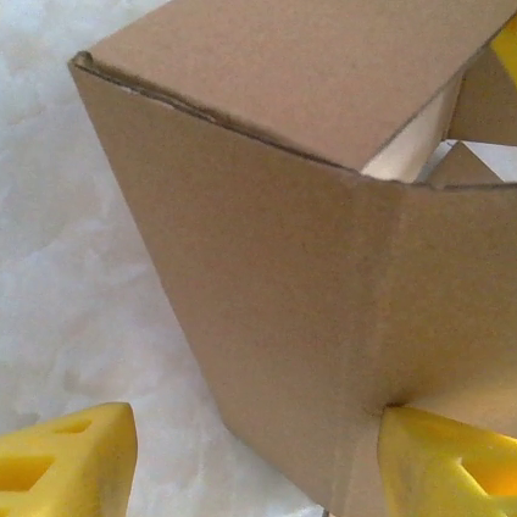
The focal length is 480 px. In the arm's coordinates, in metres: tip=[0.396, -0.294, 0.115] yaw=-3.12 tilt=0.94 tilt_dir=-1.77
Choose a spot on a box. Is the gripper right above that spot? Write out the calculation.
Box: at (271, 110)
Going straight down, the gripper lands at: (181, 457)
Gap right in the picture ≈ -0.014 m (measured in the arm's xy plane; from this camera angle, the point appears right of the landing spot)
Gap up in the picture ≈ 0.033 m
Picture right, in the arm's axes = (cos(yaw), sin(yaw)) = (cos(-3.12), sin(-3.12)) = (-1.000, -0.022)
Picture up, in the arm's axes = (-sin(yaw), cos(yaw)) = (0.022, -1.000)
Move = gap right * picture right + gap up * picture up = -0.014 * (-1.000, -0.022) + 0.033 * (0.022, -1.000) = (0.015, -0.033) m
Goal = tip + move = (0.396, -0.294) + (0.015, -0.033) = (0.411, -0.327) m
Distance to move = sqrt(0.015^2 + (-0.033)^2) = 0.036 m
Lined up (within 0.02 m)? 0.036 >= 0.02, so no
